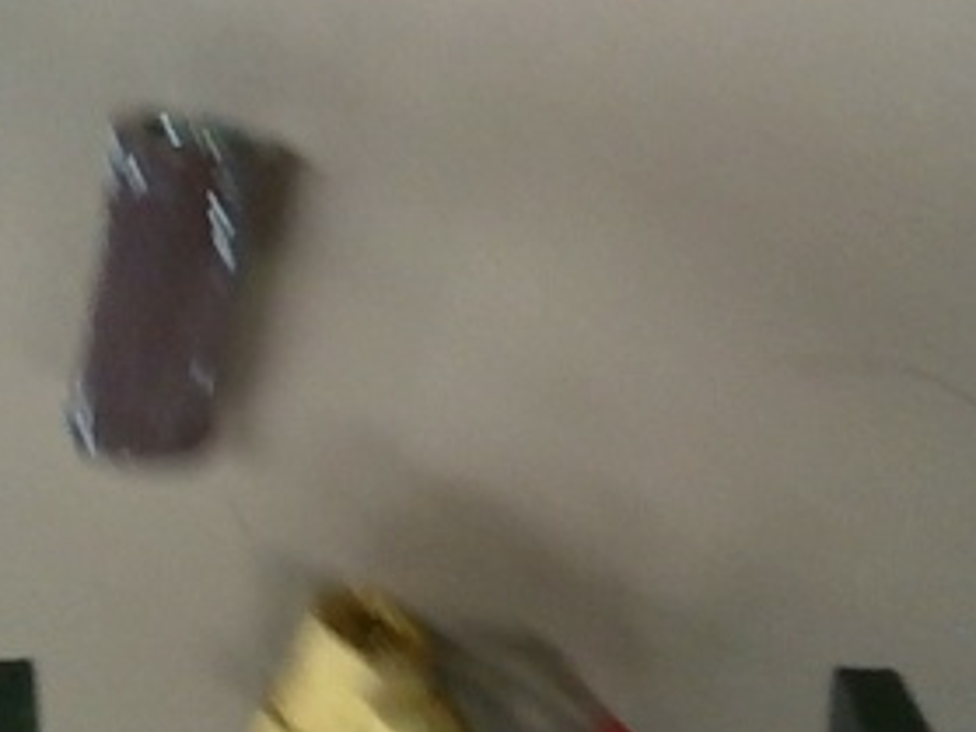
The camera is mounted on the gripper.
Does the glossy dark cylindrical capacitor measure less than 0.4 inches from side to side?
No
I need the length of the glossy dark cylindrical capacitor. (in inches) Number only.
2.5
